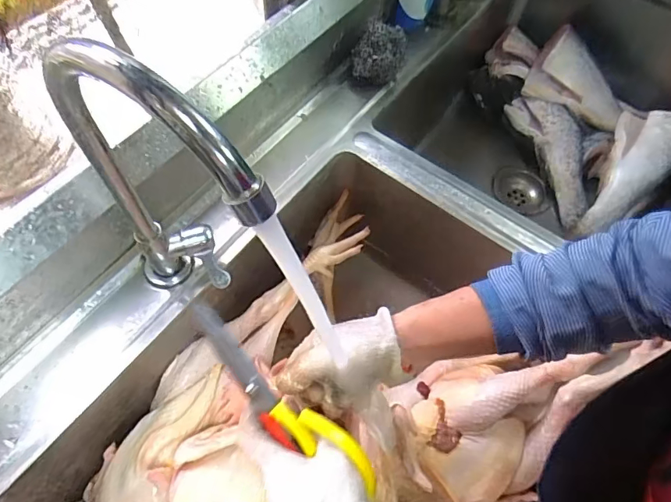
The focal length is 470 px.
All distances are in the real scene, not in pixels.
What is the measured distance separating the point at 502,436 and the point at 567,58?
25.57 inches

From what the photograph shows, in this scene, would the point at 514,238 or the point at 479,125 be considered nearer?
the point at 514,238

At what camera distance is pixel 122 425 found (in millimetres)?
513

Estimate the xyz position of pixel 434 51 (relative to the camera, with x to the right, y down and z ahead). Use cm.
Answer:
(15.1, -30.6, 71.8)

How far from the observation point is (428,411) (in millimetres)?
542

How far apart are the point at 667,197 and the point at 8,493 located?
0.934 meters

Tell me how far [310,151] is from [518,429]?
1.421 ft

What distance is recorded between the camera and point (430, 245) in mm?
637

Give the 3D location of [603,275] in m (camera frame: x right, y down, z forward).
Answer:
(0.197, 0.018, 0.345)

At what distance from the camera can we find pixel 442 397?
55.9cm

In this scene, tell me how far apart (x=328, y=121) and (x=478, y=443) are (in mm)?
446

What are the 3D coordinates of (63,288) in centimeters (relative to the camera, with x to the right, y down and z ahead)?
(-25.8, 3.6, 44.5)

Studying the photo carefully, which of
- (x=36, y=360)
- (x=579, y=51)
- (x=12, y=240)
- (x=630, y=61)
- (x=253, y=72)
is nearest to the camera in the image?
(x=12, y=240)

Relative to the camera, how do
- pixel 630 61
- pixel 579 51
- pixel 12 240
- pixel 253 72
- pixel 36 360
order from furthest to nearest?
pixel 630 61 > pixel 579 51 > pixel 253 72 > pixel 36 360 > pixel 12 240

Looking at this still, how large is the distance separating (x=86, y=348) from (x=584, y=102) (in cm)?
86.2

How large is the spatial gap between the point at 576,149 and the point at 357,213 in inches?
18.12

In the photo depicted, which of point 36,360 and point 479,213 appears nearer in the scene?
point 36,360

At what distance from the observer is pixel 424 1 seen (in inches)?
26.81

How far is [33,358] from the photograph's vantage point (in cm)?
44.1

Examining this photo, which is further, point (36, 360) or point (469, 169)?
point (469, 169)

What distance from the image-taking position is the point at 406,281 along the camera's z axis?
0.723 meters

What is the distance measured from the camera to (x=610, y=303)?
1.141 feet

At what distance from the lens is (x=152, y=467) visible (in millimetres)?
475
